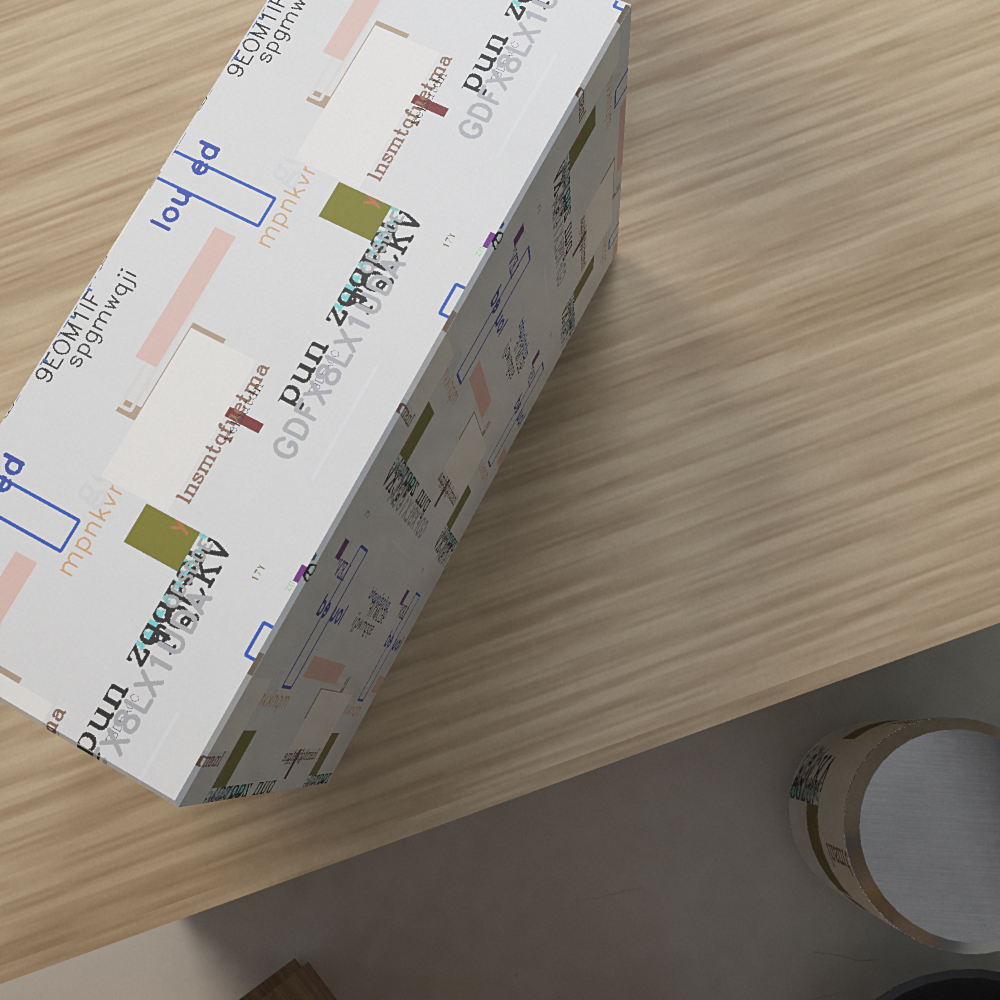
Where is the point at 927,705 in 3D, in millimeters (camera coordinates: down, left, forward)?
(88, -183, 465)

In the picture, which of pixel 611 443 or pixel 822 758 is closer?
pixel 611 443

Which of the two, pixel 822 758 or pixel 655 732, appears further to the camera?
pixel 822 758

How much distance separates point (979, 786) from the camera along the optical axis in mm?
353

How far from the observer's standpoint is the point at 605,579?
0.272 m

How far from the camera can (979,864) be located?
1.141 feet

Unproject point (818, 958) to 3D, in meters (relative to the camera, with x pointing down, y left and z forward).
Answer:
(0.188, -0.131, 0.447)

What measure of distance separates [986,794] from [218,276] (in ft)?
0.970

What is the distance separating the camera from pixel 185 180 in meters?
0.192

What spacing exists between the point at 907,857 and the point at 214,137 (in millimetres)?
300

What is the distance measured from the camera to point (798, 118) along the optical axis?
295 millimetres

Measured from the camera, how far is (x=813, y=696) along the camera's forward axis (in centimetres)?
46.9

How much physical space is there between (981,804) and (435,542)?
21.7 centimetres

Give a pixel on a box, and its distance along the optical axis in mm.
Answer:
[302,380], 182 mm

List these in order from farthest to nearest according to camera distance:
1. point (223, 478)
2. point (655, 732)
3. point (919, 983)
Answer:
1. point (919, 983)
2. point (655, 732)
3. point (223, 478)

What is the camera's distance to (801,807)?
1.407ft

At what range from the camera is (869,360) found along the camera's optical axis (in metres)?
0.279
